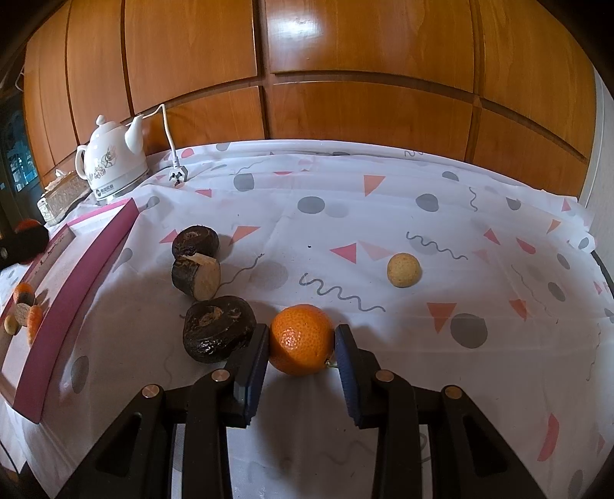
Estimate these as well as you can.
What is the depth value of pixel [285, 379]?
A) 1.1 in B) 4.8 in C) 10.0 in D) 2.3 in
B)
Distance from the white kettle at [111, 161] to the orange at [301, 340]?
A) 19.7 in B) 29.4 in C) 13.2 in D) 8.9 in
A)
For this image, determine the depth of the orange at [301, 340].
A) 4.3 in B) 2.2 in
A)
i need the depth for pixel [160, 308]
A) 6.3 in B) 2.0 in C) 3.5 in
A)
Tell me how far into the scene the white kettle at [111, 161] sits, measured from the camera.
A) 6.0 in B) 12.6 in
B)
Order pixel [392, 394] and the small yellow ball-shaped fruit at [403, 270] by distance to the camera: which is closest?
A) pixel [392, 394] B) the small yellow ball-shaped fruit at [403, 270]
A)
